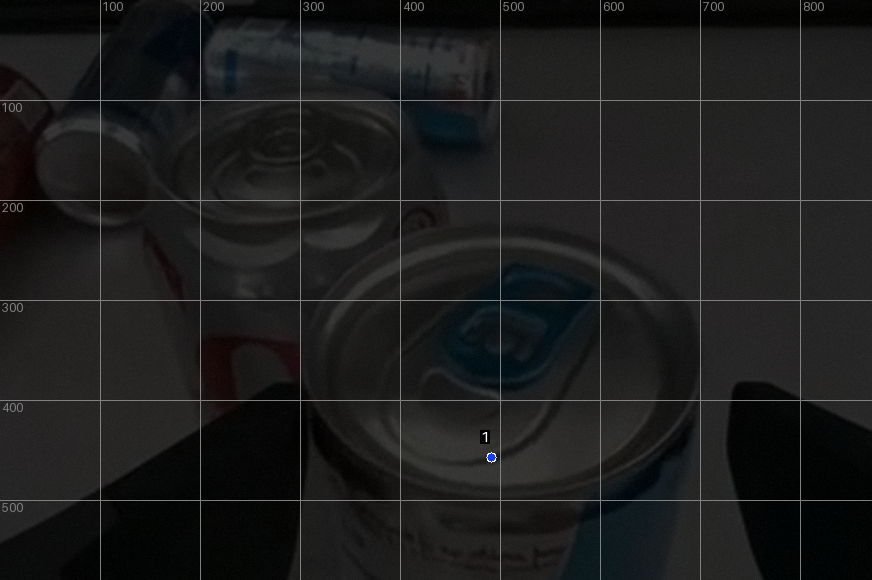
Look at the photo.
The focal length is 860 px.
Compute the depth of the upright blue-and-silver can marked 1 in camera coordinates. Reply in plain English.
From where the picture was taken, the upright blue-and-silver can marked 1 is about 95 mm away.
